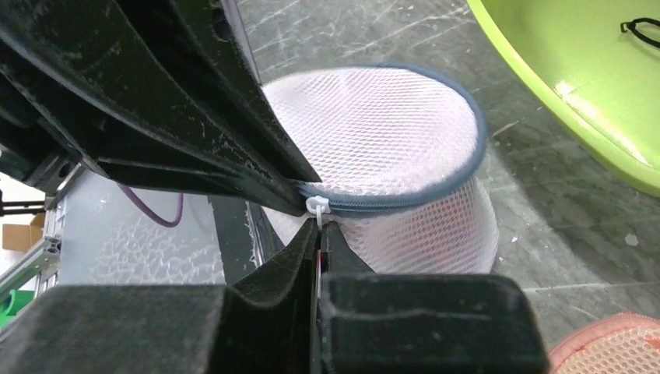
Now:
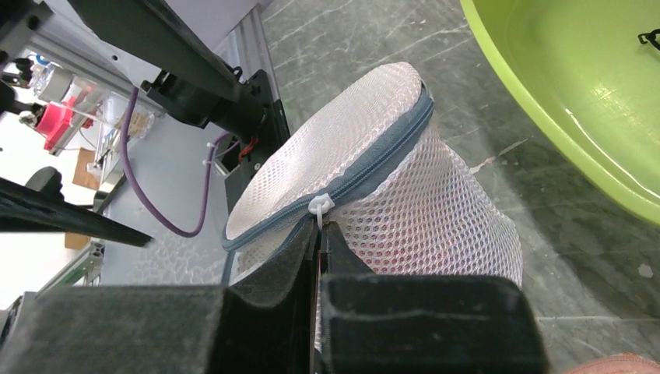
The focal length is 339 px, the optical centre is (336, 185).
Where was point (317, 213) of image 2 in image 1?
moved
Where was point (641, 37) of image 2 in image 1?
[623, 25]
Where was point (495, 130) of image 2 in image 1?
[487, 113]
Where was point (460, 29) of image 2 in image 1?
[449, 16]
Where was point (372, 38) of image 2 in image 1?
[358, 23]
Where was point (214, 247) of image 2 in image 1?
[193, 237]
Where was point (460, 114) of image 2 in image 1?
hidden
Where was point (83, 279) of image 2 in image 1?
[36, 278]
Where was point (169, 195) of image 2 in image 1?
hidden
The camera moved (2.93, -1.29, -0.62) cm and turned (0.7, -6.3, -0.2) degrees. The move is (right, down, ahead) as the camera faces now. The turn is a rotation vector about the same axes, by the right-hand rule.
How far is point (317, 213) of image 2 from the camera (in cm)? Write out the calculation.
Same point in image 1: it moved, so can't triangulate
Estimated depth ~ 13.6 cm
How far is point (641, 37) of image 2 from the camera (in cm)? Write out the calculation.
Same point in image 1: (623, 25)
Lens distortion: small
Without the rotation = (623, 25) rotated by (-0.7, 6.3, 0.2) degrees = (692, 14)
Disparity in x = 692 - 641 = 51 px
Pixels from centre = 692 - 336 = 356 px
Depth = (focal length * move right - pixels from centre * move ahead) / disparity = (339 * 2.93 - 356 * (-0.62)) / 51 = (993.27 - (-220.72)) / 51 = 1213.99 / 51 = 23.8 cm
